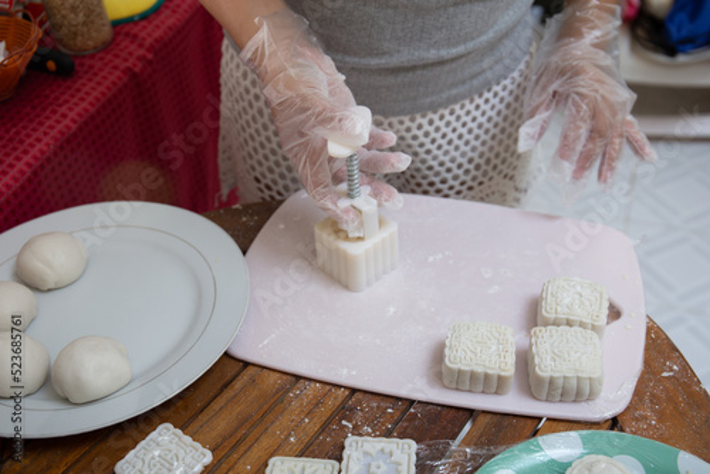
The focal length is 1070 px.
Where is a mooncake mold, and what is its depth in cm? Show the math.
Pixel: (357, 253)
Opposite edges: (315, 251), (398, 256)
Apparent size = sqrt((398 - 315)**2 + (256 - 251)**2) = 83 px
Physical size ~ 7.5 cm
Distance = focal length * physical size / apparent size = 1070 * 7.5 / 83 = 96.7 cm
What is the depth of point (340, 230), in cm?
97.6
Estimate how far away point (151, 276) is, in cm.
97.7
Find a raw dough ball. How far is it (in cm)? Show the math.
Pixel: (90, 369)
Opposite edges: (51, 382), (127, 356)
Apparent size = sqrt((127 - 51)**2 + (382 - 356)**2) = 80 px
Physical size ~ 6.4 cm
Distance = focal length * physical size / apparent size = 1070 * 6.4 / 80 = 85.6 cm
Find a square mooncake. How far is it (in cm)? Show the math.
Pixel: (565, 364)
Opposite edges: (533, 328), (597, 396)
Apparent size = sqrt((597 - 533)**2 + (396 - 328)**2) = 93 px
Physical size ~ 7.6 cm
Distance = focal length * physical size / apparent size = 1070 * 7.6 / 93 = 87.4 cm
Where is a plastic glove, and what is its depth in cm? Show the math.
Pixel: (317, 115)
Opposite edges: (263, 19), (359, 226)
Apparent size = sqrt((359 - 263)**2 + (226 - 19)**2) = 228 px
Physical size ~ 21.0 cm
Distance = focal length * physical size / apparent size = 1070 * 21.0 / 228 = 98.6 cm
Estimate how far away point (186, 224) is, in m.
1.01
